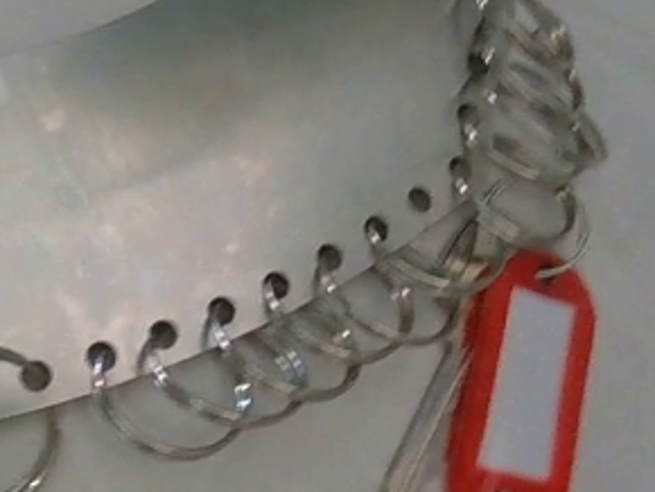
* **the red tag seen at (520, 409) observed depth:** 0.15 meters
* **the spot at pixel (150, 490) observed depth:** 0.12 meters
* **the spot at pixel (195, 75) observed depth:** 0.14 meters
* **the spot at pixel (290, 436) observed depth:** 0.13 meters
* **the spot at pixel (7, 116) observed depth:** 0.13 meters
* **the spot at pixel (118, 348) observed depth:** 0.13 meters
